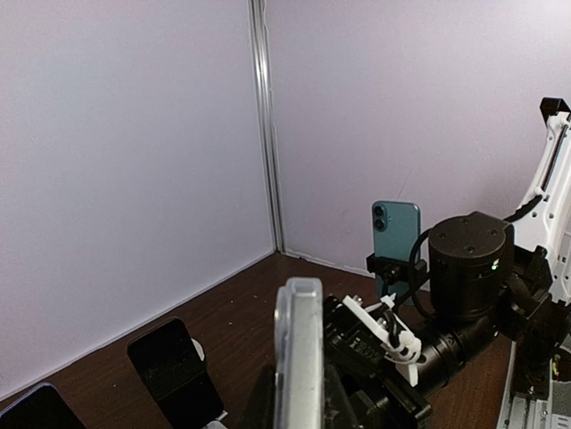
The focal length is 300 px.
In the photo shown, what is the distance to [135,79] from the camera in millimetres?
562

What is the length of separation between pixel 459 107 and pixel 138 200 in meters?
0.74

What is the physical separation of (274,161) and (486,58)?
66.1 centimetres

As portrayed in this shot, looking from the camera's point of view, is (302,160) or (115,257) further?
(302,160)

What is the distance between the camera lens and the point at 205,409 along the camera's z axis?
30.0 cm

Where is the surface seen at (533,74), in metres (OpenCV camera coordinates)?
(0.477, -0.296, 0.415)

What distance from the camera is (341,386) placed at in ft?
0.25

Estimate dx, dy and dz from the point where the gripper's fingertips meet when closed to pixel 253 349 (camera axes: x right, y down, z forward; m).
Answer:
(-0.076, 0.185, 0.443)

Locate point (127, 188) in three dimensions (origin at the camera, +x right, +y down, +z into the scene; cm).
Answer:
(-36.8, -7.9, 59.3)

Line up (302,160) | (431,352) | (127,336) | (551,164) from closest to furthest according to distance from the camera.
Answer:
(431,352), (551,164), (127,336), (302,160)

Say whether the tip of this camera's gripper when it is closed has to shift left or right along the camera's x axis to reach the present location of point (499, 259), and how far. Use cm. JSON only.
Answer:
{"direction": "right", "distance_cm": 13.6}

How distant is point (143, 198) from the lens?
0.63m

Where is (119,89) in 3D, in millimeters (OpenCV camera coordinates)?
(-380, -293, 540)

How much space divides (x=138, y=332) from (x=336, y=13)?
911 mm

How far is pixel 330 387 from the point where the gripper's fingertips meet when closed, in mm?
22

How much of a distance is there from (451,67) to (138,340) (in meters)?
0.72

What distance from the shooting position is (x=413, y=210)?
349 mm

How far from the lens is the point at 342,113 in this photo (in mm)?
732

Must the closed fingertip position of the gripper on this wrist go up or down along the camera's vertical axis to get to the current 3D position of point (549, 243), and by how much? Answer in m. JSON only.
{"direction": "up", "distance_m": 0.035}

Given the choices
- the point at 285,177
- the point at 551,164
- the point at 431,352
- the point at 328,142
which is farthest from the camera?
the point at 285,177

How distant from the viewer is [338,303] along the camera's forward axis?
0.15 meters

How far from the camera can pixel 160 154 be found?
2.121 feet

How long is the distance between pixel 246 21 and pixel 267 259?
744 mm

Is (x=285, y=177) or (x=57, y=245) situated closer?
(x=57, y=245)

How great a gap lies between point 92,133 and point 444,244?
0.65m

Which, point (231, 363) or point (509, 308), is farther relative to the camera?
point (231, 363)

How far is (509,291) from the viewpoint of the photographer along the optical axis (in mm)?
197
